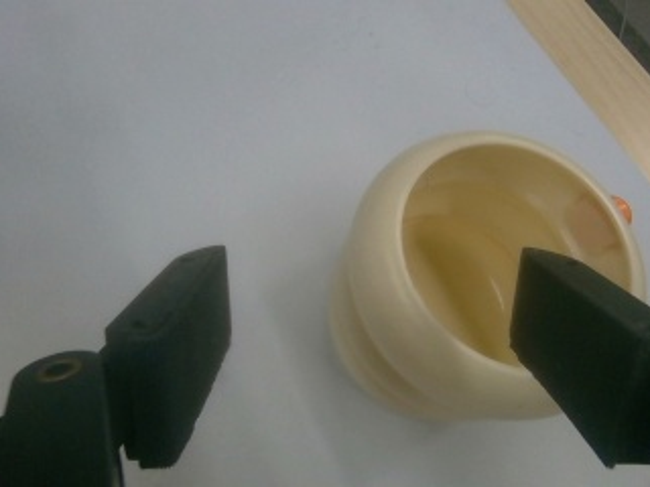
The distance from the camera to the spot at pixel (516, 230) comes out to 189 mm.
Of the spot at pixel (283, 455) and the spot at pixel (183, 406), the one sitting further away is the spot at pixel (283, 455).
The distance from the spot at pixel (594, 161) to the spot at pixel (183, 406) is 312 mm.
